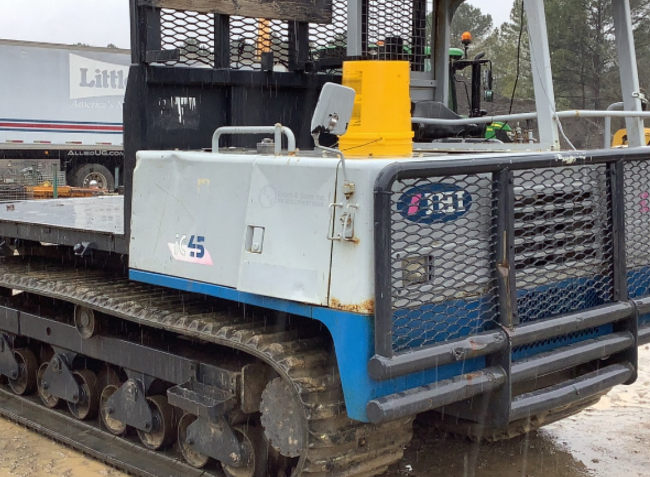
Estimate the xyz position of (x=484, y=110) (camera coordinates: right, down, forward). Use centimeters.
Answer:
(100, -81, 609)

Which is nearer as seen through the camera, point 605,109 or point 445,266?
point 445,266

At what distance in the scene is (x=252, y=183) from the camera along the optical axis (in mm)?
4067

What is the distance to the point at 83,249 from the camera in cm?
517

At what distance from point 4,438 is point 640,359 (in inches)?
191

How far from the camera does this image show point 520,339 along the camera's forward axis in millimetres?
3997

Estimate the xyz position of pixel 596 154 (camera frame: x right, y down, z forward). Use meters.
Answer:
(1.20, -0.37, 4.28)

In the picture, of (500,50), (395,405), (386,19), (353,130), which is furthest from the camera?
(500,50)

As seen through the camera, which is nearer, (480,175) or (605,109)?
(480,175)

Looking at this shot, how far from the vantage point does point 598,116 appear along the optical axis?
4.78 metres

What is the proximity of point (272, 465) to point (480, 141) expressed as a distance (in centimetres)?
199

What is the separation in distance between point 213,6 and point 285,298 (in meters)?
1.95

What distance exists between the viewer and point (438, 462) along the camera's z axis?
534 centimetres

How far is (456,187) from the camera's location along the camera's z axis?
392 centimetres

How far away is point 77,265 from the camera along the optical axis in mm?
6140

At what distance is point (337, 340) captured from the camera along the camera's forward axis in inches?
146

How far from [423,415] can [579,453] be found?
0.93 m

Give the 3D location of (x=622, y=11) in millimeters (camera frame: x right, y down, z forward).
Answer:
(1605, -1226, 5228)

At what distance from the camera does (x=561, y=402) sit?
4244 millimetres

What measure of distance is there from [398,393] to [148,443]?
200cm

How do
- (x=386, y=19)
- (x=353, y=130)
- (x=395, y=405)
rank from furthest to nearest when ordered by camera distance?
(x=386, y=19) > (x=353, y=130) > (x=395, y=405)

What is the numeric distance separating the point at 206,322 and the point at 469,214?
1300 mm
